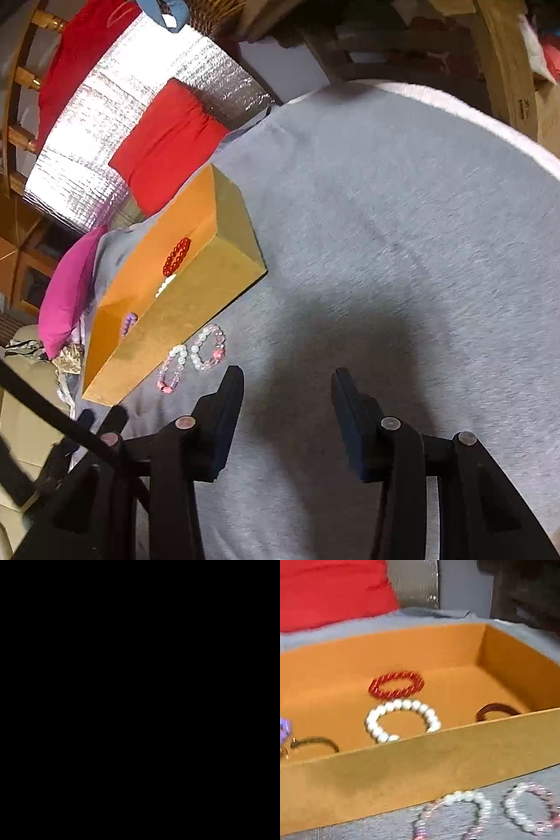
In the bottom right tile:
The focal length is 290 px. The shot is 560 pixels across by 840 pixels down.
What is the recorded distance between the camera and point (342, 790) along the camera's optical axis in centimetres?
15.7

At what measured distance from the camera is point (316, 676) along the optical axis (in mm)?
319

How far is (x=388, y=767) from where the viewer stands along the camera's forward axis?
160mm

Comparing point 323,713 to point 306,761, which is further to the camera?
point 323,713

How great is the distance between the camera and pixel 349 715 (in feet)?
0.919

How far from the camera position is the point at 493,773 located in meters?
0.196

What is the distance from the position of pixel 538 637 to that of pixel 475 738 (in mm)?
442

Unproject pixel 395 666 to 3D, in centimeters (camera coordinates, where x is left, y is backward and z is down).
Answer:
(2.9, -34.9, -4.2)

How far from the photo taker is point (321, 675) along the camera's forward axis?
32.1 cm

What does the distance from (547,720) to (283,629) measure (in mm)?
680

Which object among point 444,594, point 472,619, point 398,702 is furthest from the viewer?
point 444,594

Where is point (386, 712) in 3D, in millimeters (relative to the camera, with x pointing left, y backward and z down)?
(32, -271, 12)

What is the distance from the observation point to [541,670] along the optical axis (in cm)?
28.5

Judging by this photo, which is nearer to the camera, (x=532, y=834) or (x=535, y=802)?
(x=532, y=834)

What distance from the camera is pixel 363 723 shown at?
26.6cm

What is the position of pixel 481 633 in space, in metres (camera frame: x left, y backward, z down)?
(-0.083, -0.371, -0.091)

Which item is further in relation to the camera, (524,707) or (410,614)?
(410,614)

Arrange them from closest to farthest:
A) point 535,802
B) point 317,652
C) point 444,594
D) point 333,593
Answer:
point 535,802
point 317,652
point 333,593
point 444,594

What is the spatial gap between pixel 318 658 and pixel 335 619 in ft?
1.445

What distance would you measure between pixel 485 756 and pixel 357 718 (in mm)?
140

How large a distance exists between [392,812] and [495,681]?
225 mm

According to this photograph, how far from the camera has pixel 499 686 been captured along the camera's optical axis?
337 millimetres

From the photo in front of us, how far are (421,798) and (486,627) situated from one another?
26.0 centimetres
